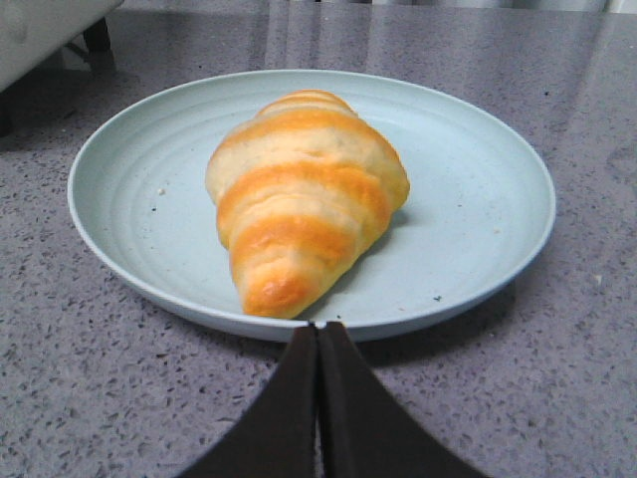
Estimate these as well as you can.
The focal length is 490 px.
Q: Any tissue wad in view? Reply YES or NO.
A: NO
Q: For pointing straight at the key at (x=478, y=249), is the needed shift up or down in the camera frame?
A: key not visible
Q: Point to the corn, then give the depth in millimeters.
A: not found
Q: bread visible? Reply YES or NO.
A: YES
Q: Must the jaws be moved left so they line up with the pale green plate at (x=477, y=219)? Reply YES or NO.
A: NO
